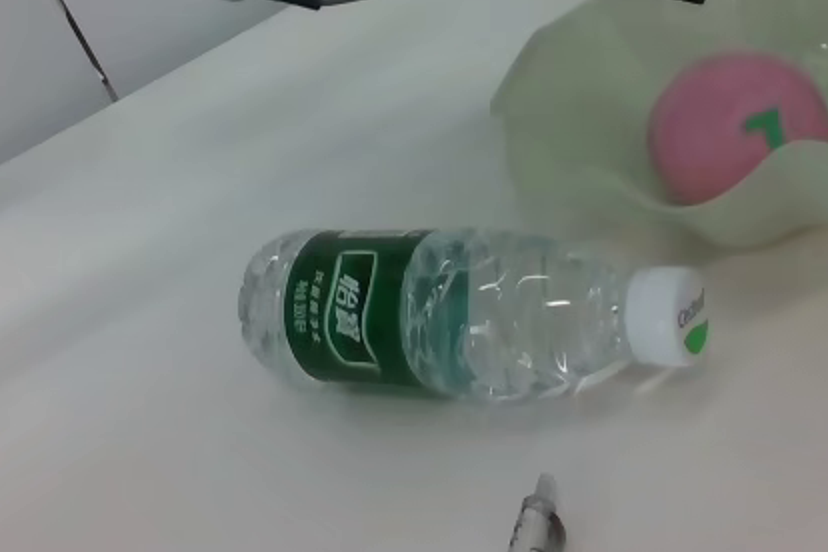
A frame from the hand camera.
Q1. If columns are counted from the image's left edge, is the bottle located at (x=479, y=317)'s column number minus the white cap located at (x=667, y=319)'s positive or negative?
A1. Negative.

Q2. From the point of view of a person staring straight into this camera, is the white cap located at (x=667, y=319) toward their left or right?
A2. Left.

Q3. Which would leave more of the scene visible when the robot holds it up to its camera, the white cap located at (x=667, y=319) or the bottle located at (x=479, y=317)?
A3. The white cap.

